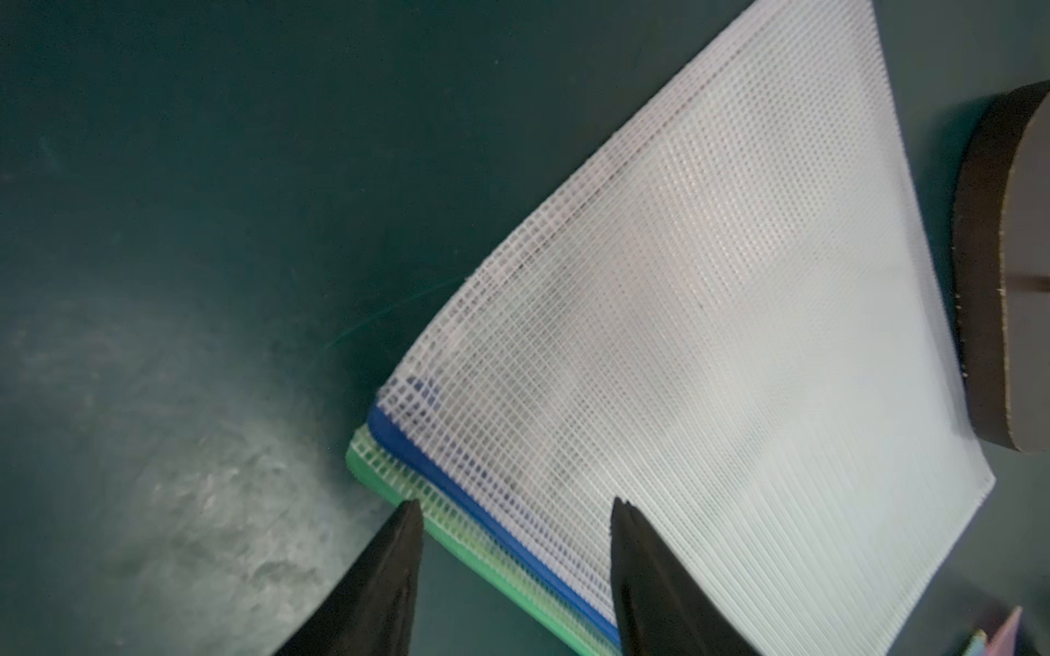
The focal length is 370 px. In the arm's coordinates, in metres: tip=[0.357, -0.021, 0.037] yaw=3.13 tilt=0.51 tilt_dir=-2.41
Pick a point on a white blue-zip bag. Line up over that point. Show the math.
White blue-zip bag: pixel (709, 340)
Going straight down, the gripper lands at: (494, 482)
Error right in the image ≈ 0.086 m
Error up in the image ≈ 0.037 m
Image right, in the arm's axes = (cos(yaw), sin(yaw)) = (cos(3.13), sin(3.13)) = (-1.000, 0.012)
Image up, in the arm's axes = (-sin(yaw), cos(yaw)) = (-0.012, -1.000)
Move = error right · image right + error up · image up = 0.086 · (-1.000, 0.012) + 0.037 · (-0.012, -1.000) = (-0.086, -0.036) m
Target = tip + move = (0.357, -0.021) + (-0.086, -0.036) = (0.271, -0.057) m
Length of the move = √((-0.086)² + (-0.036)²) = 0.093 m
Already lined up (within 0.02 m)? 0.093 ≥ 0.02, so no
